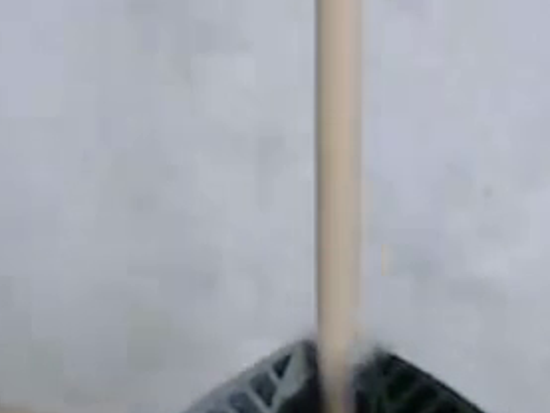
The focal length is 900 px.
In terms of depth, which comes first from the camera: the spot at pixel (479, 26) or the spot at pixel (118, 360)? The spot at pixel (479, 26).
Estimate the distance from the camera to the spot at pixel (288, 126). 21.7cm.
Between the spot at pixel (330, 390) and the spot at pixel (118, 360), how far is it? 11.8cm.
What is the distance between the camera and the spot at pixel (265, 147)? 22.0cm.
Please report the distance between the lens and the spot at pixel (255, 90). 21.6cm.
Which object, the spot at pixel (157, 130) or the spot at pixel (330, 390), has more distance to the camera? The spot at pixel (157, 130).
